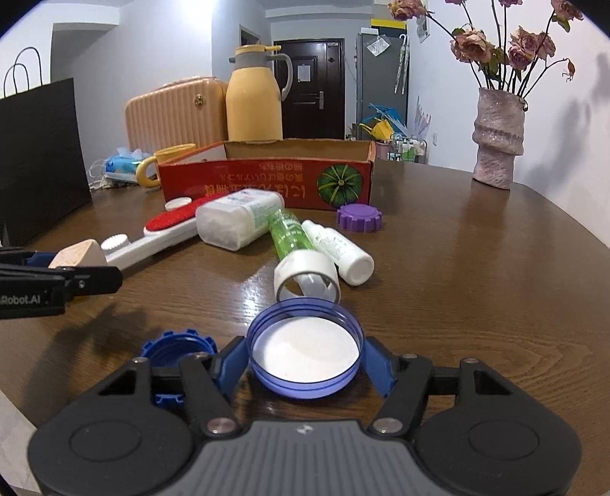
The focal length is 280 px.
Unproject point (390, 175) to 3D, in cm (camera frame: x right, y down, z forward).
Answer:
(17.8, -21.0, 55.4)

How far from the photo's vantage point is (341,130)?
429.0 cm

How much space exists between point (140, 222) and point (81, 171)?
1.143 feet

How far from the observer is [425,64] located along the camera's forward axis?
1.68 m

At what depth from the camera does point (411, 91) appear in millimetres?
2260

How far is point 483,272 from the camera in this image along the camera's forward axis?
249 millimetres

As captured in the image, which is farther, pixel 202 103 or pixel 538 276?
pixel 202 103

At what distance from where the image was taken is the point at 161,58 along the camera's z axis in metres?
2.10

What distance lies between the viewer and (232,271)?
0.836ft

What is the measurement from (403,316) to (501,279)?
0.13 metres

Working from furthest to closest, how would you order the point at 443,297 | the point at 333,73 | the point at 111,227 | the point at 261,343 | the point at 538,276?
the point at 333,73, the point at 111,227, the point at 538,276, the point at 443,297, the point at 261,343

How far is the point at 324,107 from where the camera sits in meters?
4.11

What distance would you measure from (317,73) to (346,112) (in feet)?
2.76

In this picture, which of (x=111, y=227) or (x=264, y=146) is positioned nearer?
(x=111, y=227)

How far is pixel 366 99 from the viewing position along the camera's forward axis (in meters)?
2.57

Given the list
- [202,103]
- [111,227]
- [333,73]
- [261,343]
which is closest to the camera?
[261,343]

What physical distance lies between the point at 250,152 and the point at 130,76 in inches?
128.37

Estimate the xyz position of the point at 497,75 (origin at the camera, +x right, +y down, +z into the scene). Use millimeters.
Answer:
(426, -445, 400)

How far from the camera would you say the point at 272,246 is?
292 millimetres

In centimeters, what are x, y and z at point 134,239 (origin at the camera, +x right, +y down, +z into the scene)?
(-22.8, -4.8, 32.5)

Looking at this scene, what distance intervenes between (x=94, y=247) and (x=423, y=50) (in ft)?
8.56

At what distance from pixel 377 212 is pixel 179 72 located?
10.292 ft
